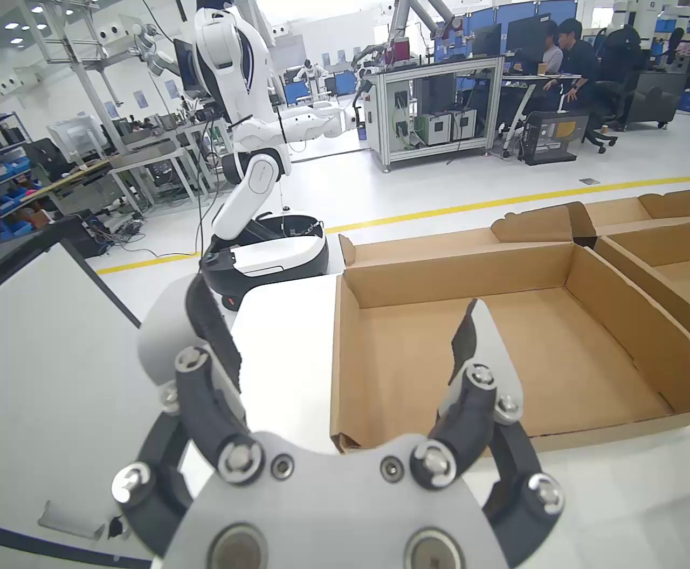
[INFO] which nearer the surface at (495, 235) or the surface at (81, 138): the surface at (495, 235)
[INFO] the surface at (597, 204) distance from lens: 52 centimeters
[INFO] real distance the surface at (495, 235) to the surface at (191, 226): 292 centimeters
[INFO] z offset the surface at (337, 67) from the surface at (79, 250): 191 centimeters
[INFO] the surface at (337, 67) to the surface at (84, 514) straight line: 598 centimeters
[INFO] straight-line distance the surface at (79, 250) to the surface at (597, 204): 386 centimeters
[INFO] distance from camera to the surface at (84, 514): 28 centimeters
